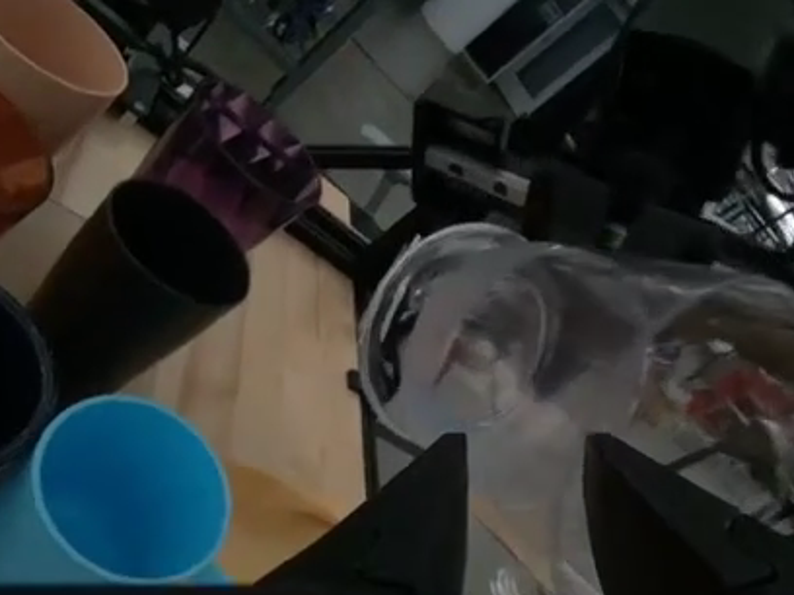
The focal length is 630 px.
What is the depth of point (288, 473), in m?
0.543
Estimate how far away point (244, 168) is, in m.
0.387
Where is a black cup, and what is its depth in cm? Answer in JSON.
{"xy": [148, 279], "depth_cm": 27.7}
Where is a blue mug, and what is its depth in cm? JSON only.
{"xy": [106, 514], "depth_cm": 31.1}
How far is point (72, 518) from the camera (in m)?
0.311
